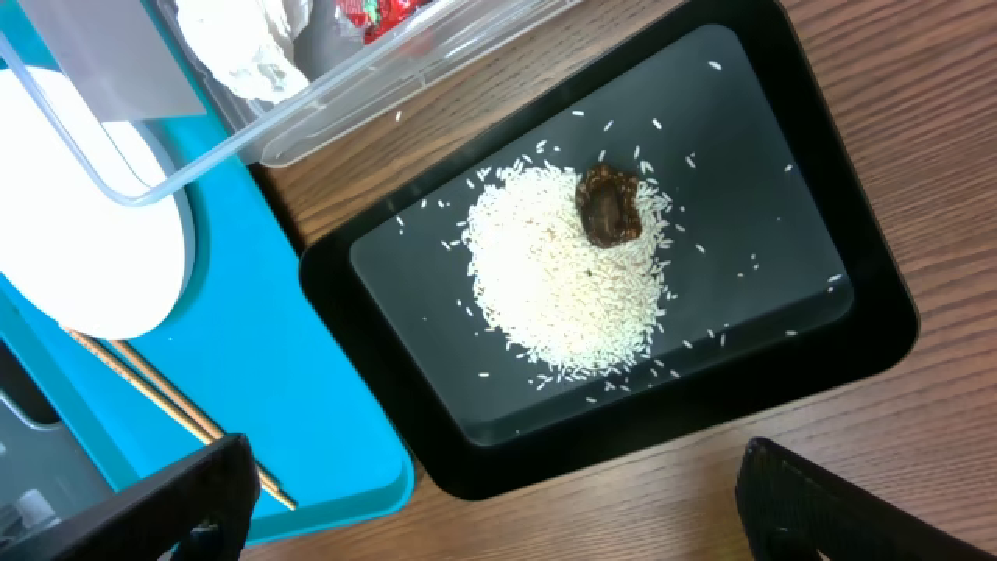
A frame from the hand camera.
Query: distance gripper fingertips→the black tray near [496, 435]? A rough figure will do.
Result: My estimate: 0.26 metres.
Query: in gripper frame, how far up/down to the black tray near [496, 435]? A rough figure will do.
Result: Shift 0.17 metres down.
